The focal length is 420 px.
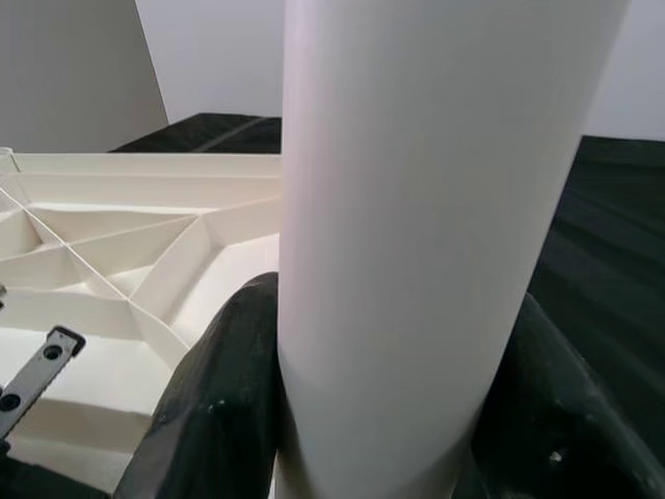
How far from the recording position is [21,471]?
0.430 feet

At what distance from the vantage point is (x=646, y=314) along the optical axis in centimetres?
28.6

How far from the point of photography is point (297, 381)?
62 millimetres

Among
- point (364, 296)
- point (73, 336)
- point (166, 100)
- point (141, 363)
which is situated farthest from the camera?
point (166, 100)

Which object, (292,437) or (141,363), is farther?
(141,363)

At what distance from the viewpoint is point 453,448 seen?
6.3 centimetres

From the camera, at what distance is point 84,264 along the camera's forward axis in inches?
11.91

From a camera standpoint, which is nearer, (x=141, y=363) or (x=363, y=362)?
(x=363, y=362)

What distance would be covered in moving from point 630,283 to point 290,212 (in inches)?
13.70

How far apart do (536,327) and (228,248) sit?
0.31 metres

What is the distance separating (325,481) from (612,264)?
14.03 inches

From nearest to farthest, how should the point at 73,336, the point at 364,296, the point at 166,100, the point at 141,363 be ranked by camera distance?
the point at 364,296 → the point at 73,336 → the point at 141,363 → the point at 166,100

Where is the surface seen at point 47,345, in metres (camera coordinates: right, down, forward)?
(-0.111, 0.040, 0.165)

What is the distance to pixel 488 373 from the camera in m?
0.06

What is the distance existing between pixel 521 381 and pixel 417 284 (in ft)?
0.07

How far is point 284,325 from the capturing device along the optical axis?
0.204ft

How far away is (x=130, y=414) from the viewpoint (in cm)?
21.9

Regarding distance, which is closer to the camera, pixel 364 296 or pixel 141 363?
pixel 364 296

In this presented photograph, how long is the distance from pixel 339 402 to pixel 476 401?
0.067 feet

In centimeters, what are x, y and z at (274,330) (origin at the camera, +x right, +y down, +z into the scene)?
(-0.9, 1.3, 6.5)

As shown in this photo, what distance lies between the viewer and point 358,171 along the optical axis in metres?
0.05

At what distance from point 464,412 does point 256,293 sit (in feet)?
0.12

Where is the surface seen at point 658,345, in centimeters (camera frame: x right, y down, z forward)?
(20.5, 6.4, 26.2)
